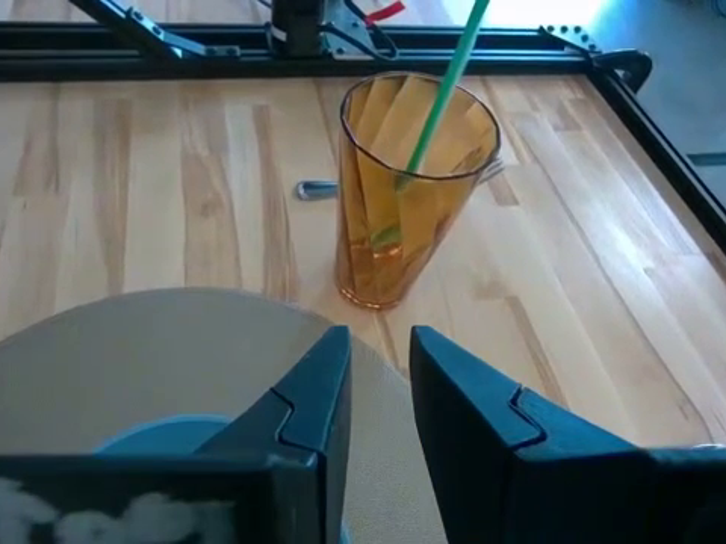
what depth is pixel (20, 97) at
No need to be exact. Answer in a sentence.
Answer: It's about 46 centimeters away.
Give me the depth of pixel (247, 135). No need to be exact. Tell me briefly.
Answer: Roughly 47 centimeters.
Taking 90 centimeters as the threshold, is pixel (58, 41) beyond it from the camera? Write 1 for yes and 0 for no.
Answer: 0
Where along the depth axis is pixel (365, 176), counting from the camera? No need to be exact. Tell me briefly.
Answer: 27 centimeters, roughly.
What's the camera's distance to pixel (567, 393)? No need to be exact. Answer in a sentence.
Answer: That's 37 centimeters.
How far is pixel (409, 458) to pixel (247, 135)? No need to be exact. Tell me briefly.
Answer: 33 centimeters
How far does pixel (20, 97) sit from pixel (567, 393)? No need to be exact. Answer in a sentence.
Answer: My estimate is 55 centimeters.
